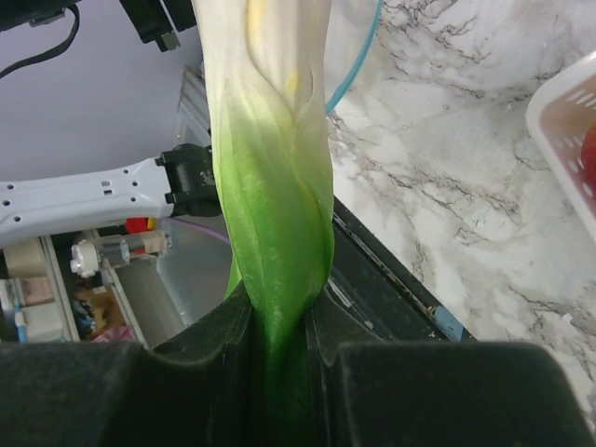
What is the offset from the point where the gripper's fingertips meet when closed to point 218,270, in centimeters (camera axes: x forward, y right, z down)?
(55.7, -15.2, 6.7)

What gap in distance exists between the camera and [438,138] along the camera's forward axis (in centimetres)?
32.7

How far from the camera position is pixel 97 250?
2.362 feet

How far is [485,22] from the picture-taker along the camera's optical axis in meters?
0.281

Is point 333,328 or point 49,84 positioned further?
point 49,84

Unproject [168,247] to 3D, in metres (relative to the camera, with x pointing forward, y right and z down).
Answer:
(0.881, -0.319, 0.053)

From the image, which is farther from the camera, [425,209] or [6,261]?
[6,261]

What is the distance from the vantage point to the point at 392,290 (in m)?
0.397

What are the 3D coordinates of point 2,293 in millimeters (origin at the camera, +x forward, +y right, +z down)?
(1713, -1414, 324)

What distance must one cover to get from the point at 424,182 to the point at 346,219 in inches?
4.39

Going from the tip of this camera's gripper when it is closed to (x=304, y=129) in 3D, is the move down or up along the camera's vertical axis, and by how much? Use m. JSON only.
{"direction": "up", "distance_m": 0.052}

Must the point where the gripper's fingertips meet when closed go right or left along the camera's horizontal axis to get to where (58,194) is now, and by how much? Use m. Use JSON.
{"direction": "left", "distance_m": 0.247}

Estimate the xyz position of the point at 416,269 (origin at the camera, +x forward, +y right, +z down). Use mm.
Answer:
(367, 117, 44)

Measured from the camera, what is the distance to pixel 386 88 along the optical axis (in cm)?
35.9

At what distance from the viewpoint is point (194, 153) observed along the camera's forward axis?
0.454 m

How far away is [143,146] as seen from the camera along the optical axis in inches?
29.05

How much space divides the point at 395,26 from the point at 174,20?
0.236 metres

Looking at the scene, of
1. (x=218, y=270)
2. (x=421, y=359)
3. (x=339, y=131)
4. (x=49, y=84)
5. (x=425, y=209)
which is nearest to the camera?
(x=421, y=359)

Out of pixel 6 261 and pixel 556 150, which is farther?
pixel 6 261

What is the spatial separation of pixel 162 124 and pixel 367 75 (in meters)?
0.497

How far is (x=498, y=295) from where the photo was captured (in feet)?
1.013

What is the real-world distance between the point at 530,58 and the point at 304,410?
29.0 cm

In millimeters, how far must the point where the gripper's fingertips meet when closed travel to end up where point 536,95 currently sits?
166

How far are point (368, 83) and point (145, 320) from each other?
2.471 metres

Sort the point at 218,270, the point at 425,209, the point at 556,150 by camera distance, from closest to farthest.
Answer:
1. the point at 556,150
2. the point at 425,209
3. the point at 218,270

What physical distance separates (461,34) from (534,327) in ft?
0.803

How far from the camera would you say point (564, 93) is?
0.183 m
